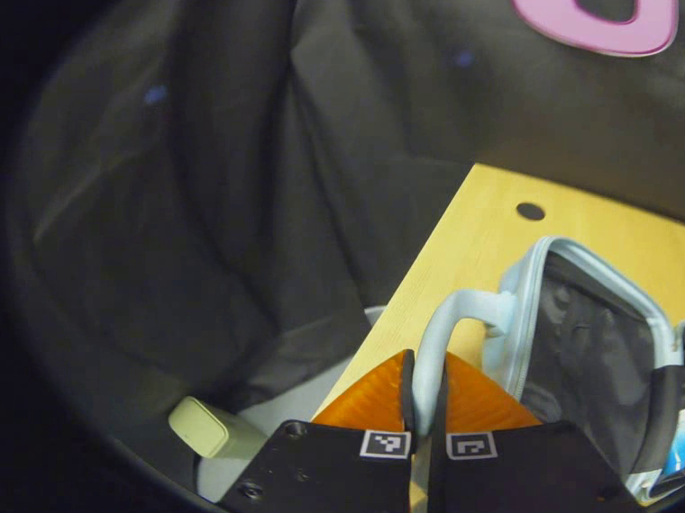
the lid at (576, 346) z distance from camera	0.201 m.
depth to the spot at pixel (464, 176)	0.568 m.
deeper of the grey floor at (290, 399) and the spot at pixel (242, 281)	The grey floor at (290, 399).
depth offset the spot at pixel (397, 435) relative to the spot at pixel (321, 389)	-0.736 m.
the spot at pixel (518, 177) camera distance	0.482 m.
